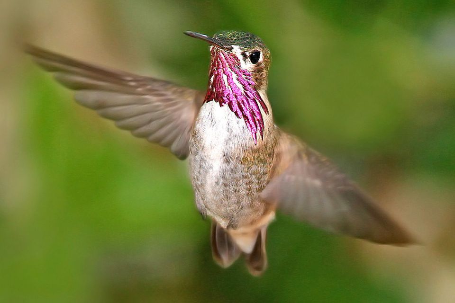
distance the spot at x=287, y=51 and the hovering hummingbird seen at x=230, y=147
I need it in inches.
3.4 inches
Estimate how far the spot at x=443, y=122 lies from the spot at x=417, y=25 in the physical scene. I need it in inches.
1.4 inches
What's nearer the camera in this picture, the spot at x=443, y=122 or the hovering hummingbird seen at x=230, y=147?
the hovering hummingbird seen at x=230, y=147
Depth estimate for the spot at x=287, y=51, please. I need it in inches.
11.0 inches
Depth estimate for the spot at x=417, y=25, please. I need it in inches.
11.0 inches
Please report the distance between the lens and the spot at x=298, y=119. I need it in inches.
10.9 inches
